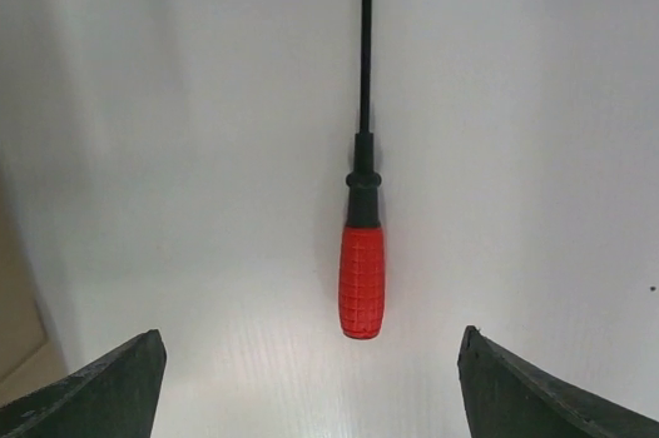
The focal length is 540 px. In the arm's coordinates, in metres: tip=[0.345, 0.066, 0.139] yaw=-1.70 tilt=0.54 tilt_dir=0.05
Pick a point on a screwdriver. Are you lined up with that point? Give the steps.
Screwdriver: pixel (361, 270)
Going straight down, the gripper lands at: (338, 225)
Offset right in the image ≈ 0.012 m
Offset up in the image ≈ -0.016 m
Image right, in the arm's axes = (cos(yaw), sin(yaw)) = (cos(-1.70), sin(-1.70)) = (-0.129, -0.992)
Image up, in the arm's axes = (-sin(yaw), cos(yaw)) = (0.992, -0.129)
Move = offset right × image right + offset up × image up = 0.012 × (-0.129, -0.992) + (-0.016) × (0.992, -0.129) = (-0.017, -0.010) m
Target = tip + move = (0.345, 0.066) + (-0.017, -0.010) = (0.328, 0.056) m
Length of the move = √((-0.017)² + (-0.010)²) = 0.01972 m
Lined up (within 0.02 m)? 0.01972 < 0.02, so yes
